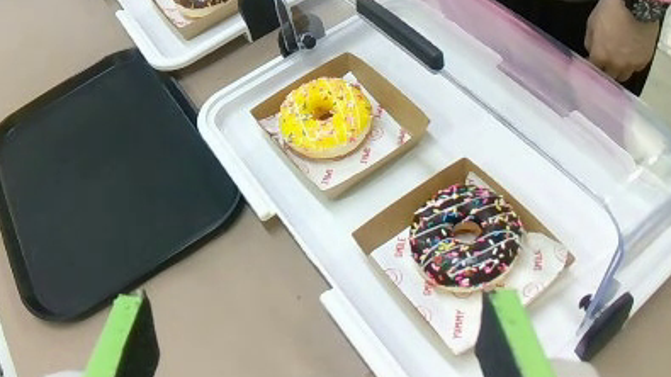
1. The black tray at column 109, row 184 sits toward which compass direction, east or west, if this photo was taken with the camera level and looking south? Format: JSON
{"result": "east"}
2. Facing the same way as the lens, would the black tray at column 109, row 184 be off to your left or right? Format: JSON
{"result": "left"}
